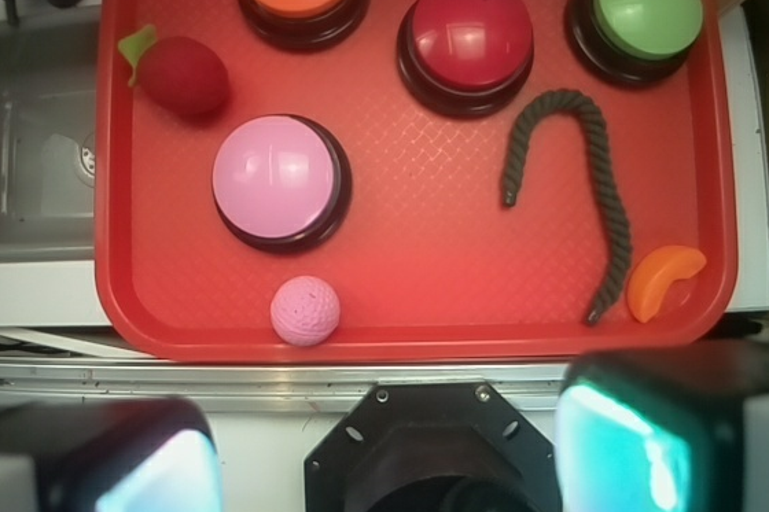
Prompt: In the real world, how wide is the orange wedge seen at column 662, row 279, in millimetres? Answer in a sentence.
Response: The orange wedge seen at column 662, row 279 measures 25 mm across.

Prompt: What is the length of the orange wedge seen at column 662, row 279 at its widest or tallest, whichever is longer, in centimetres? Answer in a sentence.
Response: From one end to the other, the orange wedge seen at column 662, row 279 is roughly 5.8 cm.

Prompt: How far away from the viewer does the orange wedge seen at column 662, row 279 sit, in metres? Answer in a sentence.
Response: Along the camera's viewing axis, the orange wedge seen at column 662, row 279 is 0.288 m out.

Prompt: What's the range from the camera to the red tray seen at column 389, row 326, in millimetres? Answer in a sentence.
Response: The red tray seen at column 389, row 326 lies at roughly 293 mm from the camera.

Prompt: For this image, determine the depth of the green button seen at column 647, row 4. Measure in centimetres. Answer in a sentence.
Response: Along the camera's viewing axis, the green button seen at column 647, row 4 is 26.7 cm out.

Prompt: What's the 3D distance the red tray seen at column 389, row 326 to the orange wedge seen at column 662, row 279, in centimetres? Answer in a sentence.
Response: In the real scene, the red tray seen at column 389, row 326 and the orange wedge seen at column 662, row 279 are separated by 18.0 cm, point to point.

